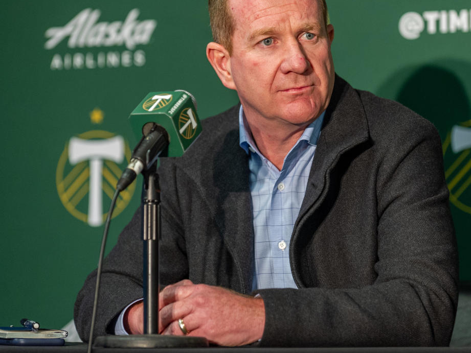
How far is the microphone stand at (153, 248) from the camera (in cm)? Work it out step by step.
Edge pixels: (151, 166), (206, 347)
Real size parallel to the image plane ≈ 24.4 cm
Size in the image = √((206 − 151)² + (347 − 166)²) = 189 px
Focal length ≈ 3030 px
Depth = focal length × real size ÷ size in the image = 3030 × 24.4 ÷ 189 = 391.2 cm
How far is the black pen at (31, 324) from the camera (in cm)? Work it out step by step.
Edge pixels: (20, 321), (39, 327)
Real size parallel to the image plane ≈ 2.7 cm
Size in the image = √((39 − 20)² + (327 − 321)²) = 20 px
Depth = focal length × real size ÷ size in the image = 3030 × 2.7 ÷ 20 = 409.1 cm
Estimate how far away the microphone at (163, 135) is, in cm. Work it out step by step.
Edge pixels: (192, 95), (116, 189)
Real size parallel to the image plane ≈ 15.9 cm
Size in the image = √((192 − 116)² + (189 − 95)²) = 121 px
Depth = focal length × real size ÷ size in the image = 3030 × 15.9 ÷ 121 = 398.2 cm
